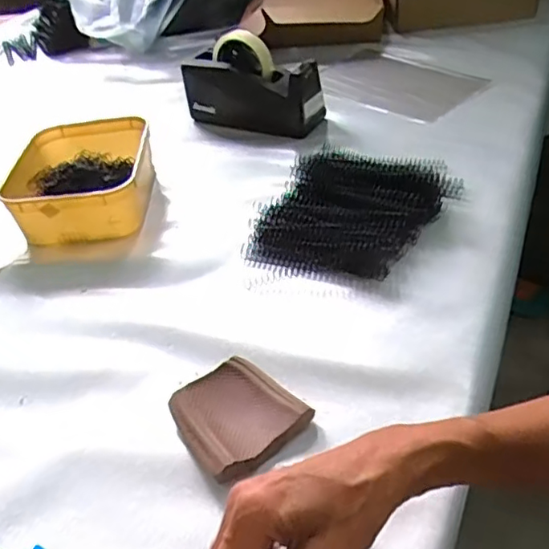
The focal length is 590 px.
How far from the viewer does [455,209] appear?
2.157 ft

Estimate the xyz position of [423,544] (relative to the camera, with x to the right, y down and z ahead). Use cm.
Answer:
(9.4, 17.0, 36.9)

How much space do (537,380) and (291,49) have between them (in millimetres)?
1106

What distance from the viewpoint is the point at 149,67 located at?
3.806 ft

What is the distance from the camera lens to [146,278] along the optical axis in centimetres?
62.0

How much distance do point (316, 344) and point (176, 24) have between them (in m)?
0.95

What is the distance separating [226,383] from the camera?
0.47m

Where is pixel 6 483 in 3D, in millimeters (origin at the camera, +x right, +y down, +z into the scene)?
(-201, 157, 439)

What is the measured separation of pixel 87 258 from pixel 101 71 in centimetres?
61.5

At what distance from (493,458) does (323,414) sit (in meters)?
0.18

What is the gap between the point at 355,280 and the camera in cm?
58.2

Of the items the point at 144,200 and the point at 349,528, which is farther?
the point at 144,200

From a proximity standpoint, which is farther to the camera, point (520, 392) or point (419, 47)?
point (520, 392)

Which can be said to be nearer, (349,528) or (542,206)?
(349,528)

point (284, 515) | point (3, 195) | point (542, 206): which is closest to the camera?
point (284, 515)

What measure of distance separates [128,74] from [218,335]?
2.552ft

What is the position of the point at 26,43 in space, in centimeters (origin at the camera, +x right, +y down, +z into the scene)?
(-55.9, -52.0, 132.1)

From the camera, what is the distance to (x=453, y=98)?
918 millimetres

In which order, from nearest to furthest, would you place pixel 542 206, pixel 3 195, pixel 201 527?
pixel 201 527, pixel 3 195, pixel 542 206

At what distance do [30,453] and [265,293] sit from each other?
0.25m

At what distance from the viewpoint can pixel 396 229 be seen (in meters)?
0.58

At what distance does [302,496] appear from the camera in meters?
0.27

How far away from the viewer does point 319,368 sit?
1.622 ft
